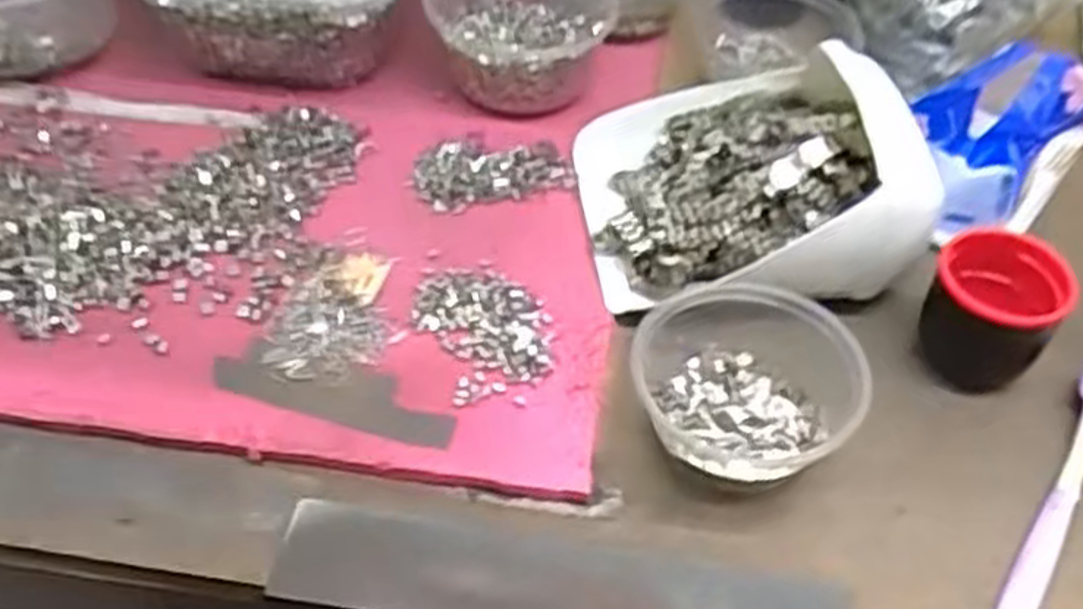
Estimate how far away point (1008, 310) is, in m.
0.52
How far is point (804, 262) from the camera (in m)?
0.54
